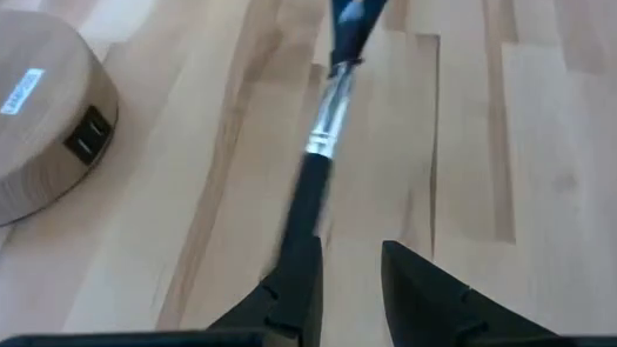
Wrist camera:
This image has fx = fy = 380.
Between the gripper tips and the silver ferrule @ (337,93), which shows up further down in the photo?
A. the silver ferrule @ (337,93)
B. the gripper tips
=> B
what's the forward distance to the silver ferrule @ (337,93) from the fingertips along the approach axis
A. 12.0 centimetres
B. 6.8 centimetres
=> B
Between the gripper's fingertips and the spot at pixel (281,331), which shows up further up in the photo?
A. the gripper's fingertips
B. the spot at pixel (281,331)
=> A
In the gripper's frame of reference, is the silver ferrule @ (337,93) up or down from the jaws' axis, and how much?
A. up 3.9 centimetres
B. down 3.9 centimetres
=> A
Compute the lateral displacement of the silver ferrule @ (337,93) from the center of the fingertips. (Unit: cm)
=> Left 0.4 centimetres.
